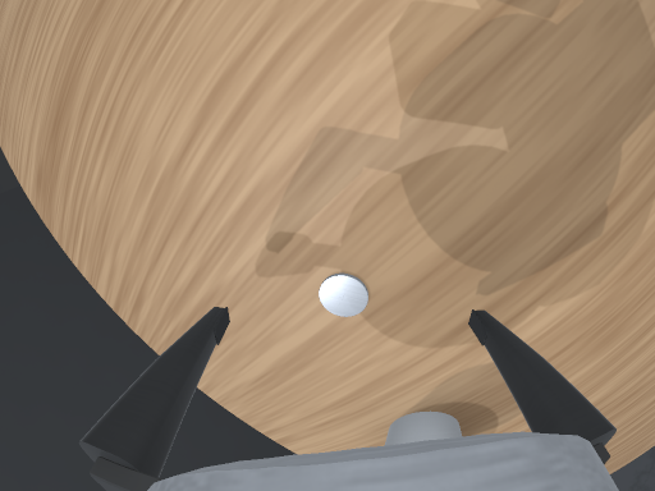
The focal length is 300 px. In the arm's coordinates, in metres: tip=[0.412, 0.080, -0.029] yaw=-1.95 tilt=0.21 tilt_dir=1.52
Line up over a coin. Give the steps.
Coin: at (343, 294)
Going straight down, the gripper lands at: (360, 290)
Gap right in the picture: about -0.007 m
Gap up in the picture: about -0.003 m
Picture right, in the arm's axes = (cos(yaw), sin(yaw)) = (cos(-1.95), sin(-1.95)) = (-0.370, -0.929)
Picture up, in the arm's axes = (-sin(yaw), cos(yaw)) = (0.929, -0.370)
Move = gap right * picture right + gap up * picture up = -0.007 * (-0.370, -0.929) + (-0.003) * (0.929, -0.370) = (0.000, 0.008) m
Target = tip + move = (0.412, 0.080) + (0.000, 0.008) = (0.412, 0.088) m
Distance to move = sqrt(0.000^2 + 0.008^2) = 0.008 m
Lined up before the move (within 0.02 m)? 0.008 < 0.02, so yes
